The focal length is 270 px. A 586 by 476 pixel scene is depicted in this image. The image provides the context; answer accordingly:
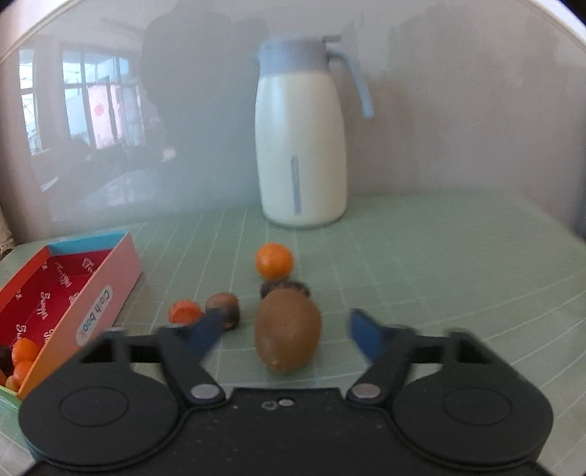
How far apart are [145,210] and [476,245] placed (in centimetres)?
55.3

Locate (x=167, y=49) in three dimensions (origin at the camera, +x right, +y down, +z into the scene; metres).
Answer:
(-0.200, -0.336, 0.336)

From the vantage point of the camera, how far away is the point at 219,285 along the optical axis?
0.274 metres

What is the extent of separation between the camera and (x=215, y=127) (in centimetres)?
41.2

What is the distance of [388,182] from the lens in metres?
0.461

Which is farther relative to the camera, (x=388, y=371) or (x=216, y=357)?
(x=216, y=357)

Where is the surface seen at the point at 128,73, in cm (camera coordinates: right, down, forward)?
(-28.0, -31.0, 34.8)

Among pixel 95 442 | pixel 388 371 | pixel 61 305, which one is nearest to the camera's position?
pixel 95 442

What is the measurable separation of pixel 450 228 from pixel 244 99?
1.219 feet

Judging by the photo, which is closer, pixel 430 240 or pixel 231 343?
pixel 231 343

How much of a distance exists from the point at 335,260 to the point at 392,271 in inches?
2.51

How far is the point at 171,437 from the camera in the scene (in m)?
0.040

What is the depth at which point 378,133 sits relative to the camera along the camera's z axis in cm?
41.9

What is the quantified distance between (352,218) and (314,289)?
0.534ft

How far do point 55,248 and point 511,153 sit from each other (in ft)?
2.827

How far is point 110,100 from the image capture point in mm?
367

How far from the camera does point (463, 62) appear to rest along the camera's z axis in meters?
0.341

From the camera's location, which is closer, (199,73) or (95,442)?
(95,442)

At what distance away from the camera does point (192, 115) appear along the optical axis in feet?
1.307

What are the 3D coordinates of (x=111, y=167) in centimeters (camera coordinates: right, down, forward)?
(-33.5, -15.5, 42.9)

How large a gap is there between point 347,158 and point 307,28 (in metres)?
0.239

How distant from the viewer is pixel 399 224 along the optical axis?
354 millimetres

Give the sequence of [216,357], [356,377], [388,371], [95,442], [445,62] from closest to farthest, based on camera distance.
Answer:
[95,442], [388,371], [356,377], [216,357], [445,62]
